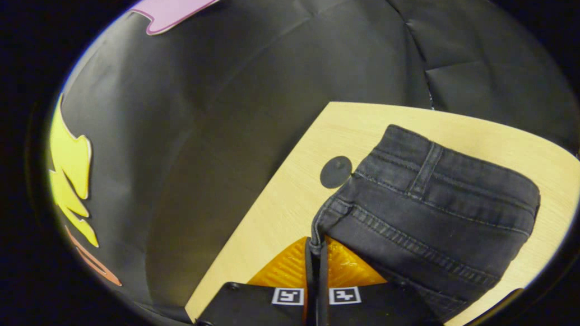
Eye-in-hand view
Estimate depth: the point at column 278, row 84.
about 332 mm
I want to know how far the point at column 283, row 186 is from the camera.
about 344 mm
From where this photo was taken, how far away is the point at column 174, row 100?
about 248 mm
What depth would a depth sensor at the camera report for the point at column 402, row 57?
about 340 mm
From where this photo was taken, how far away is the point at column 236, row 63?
about 273 mm
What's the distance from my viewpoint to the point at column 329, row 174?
about 268 mm
